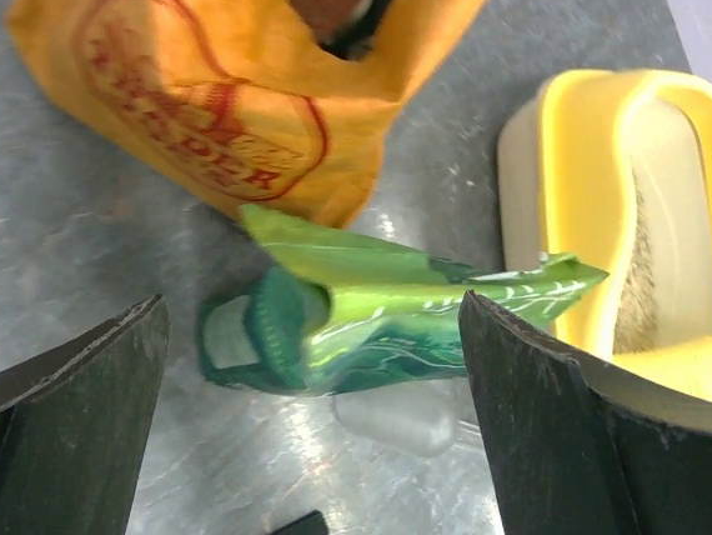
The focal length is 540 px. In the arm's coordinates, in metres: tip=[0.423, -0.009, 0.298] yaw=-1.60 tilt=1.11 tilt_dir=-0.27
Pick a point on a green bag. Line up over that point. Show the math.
Green bag: pixel (344, 325)
Where the gripper would land: (155, 322)
Error right in the image ≈ 0.062 m
Error up in the image ≈ -0.004 m
Image right, in the arm's axes = (cos(yaw), sin(yaw)) = (cos(-1.60), sin(-1.60)) = (-0.029, -1.000)
Image up, in the arm's axes = (-sin(yaw), cos(yaw)) = (1.000, -0.029)
Move = error right · image right + error up · image up = 0.062 · (-0.029, -1.000) + (-0.004) · (1.000, -0.029) = (-0.006, -0.062) m
Target = tip + move = (0.423, -0.009) + (-0.006, -0.062) = (0.417, -0.071) m
Length of the move = √((-0.006)² + (-0.062)²) = 0.062 m
Lined up before moving (within 0.02 m)? 0.062 ≥ 0.02, so no
